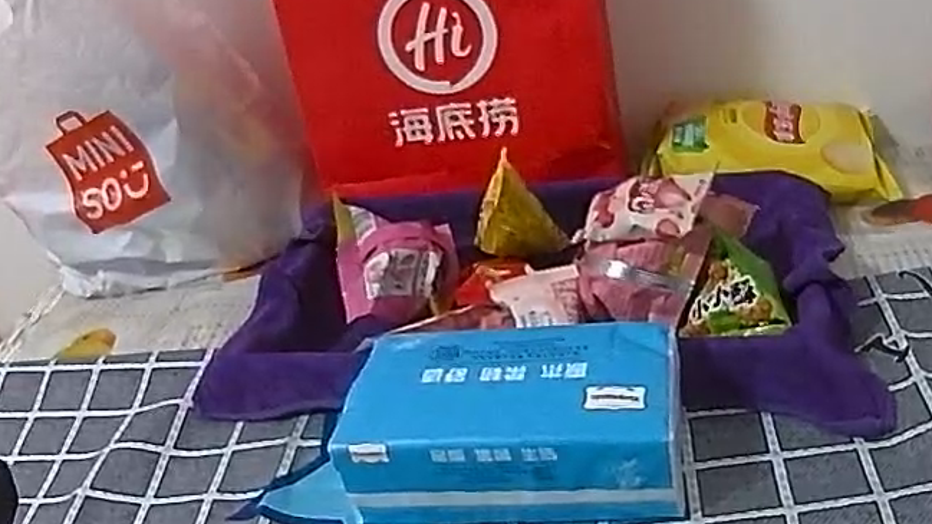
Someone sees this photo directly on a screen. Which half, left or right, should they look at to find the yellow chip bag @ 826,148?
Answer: Right.
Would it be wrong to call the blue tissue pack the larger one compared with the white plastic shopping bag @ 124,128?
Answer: Yes.
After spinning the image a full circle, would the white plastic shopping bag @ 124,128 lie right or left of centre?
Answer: Left.
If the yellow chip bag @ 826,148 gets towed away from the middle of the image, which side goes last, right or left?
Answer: Left.
